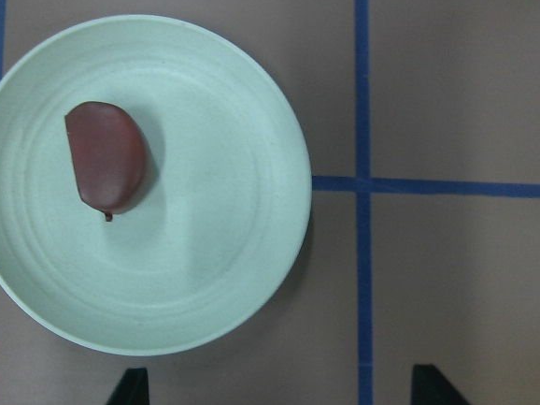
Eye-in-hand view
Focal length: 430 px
Prompt: The reddish-brown bun: which way does the pale green plate near (x=204, y=230) have to move to get there, right or left?
Options: right | left
Response: left

Prompt: After a forward step of 20 centimetres, would the gripper's fingertips sit beyond the pale green plate near (x=204, y=230)?
Options: Yes | No
Response: Yes

Prompt: In this photo, which way must the pale green plate near (x=204, y=230) travel vertically to reach the reddish-brown bun: up or down?
Options: up | down
Response: up

